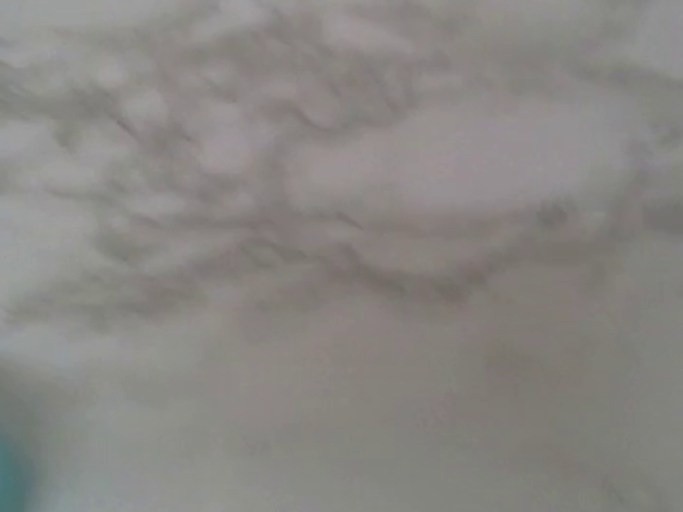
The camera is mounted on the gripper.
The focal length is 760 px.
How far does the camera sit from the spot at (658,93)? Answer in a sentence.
The spot at (658,93) has a depth from the camera of 27.9 centimeters.
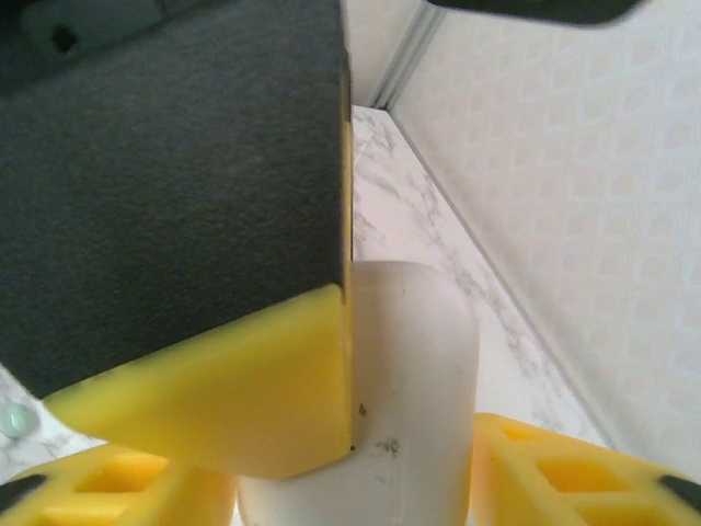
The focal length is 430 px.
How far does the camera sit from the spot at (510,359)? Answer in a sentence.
The spot at (510,359) has a depth from the camera of 52.1 centimeters.
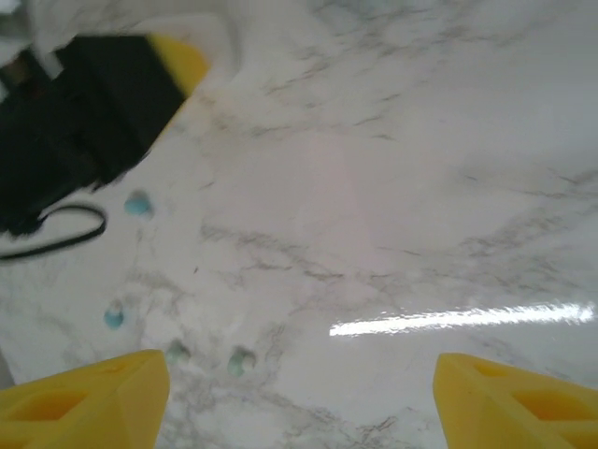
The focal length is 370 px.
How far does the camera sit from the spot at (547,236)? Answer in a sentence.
The spot at (547,236) has a depth from the camera of 18.4 centimeters.
